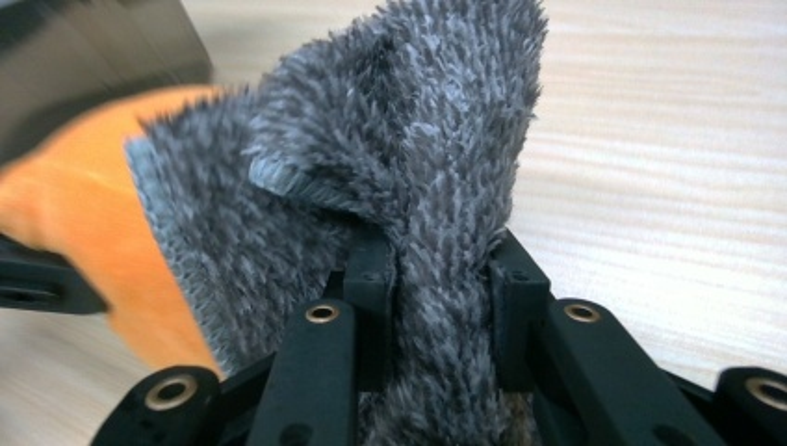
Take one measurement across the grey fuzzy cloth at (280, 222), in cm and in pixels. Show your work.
Actual span ≈ 7.7 cm
Endpoints: (151, 222), (503, 222)
Apparent span = 503 − 151 = 352 px
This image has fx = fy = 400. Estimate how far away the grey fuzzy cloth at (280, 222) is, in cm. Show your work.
Distance from the camera = focal length × actual span / apparent span = 400 × 7.7 / 352 = 8.8 cm
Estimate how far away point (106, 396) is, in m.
0.199
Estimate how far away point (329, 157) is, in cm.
8.4
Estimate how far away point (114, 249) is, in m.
0.109
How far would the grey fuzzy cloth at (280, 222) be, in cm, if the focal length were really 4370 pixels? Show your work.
Distance from the camera = focal length × actual span / apparent span = 4370 × 7.7 / 352 = 95.6 cm
